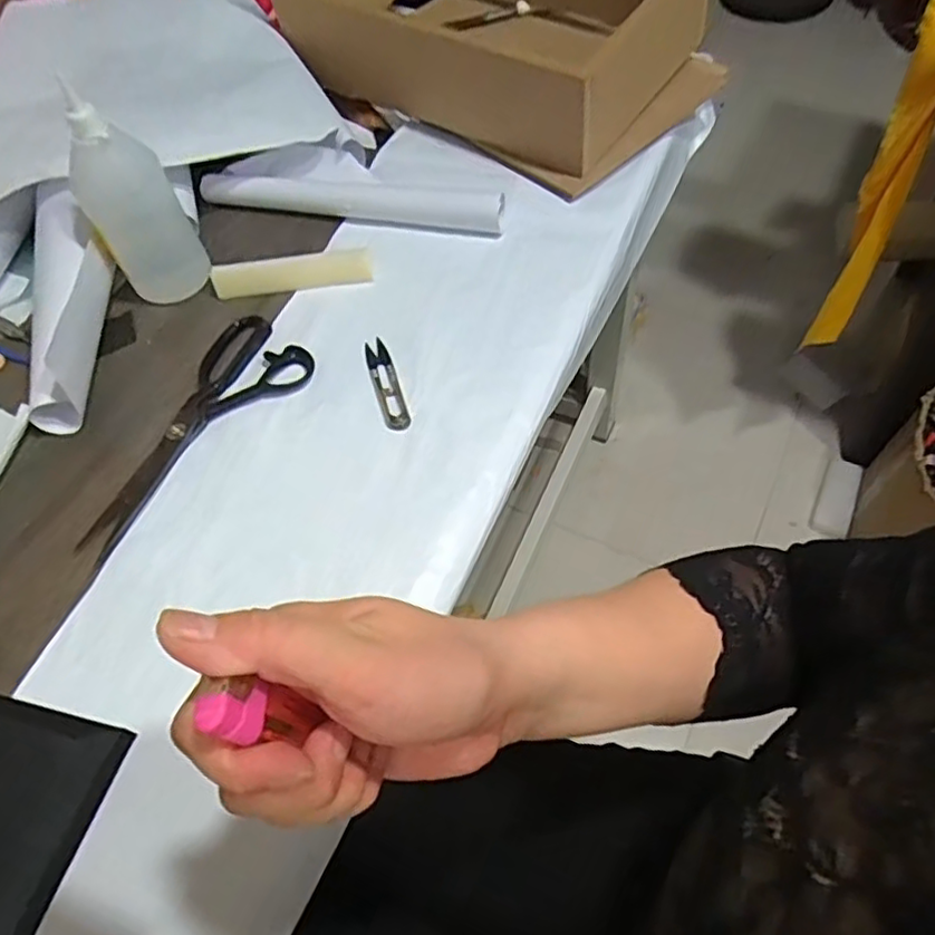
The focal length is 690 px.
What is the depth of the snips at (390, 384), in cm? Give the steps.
Edge pixels: (376, 338), (405, 430)
Actual size across the view ≈ 8.2 cm
Apparent size = √((405 - 376)² + (430 - 338)²) = 96 px
Distance = focal length · actual size / apparent size = 690 · 8.2 / 96 = 58.9 cm
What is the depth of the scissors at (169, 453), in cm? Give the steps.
Edge pixels: (74, 551), (303, 348)
Actual size across the view ≈ 25.2 cm
Apparent size = √((303 - 74)² + (551 - 348)²) = 306 px
Distance = focal length · actual size / apparent size = 690 · 25.2 / 306 = 56.8 cm
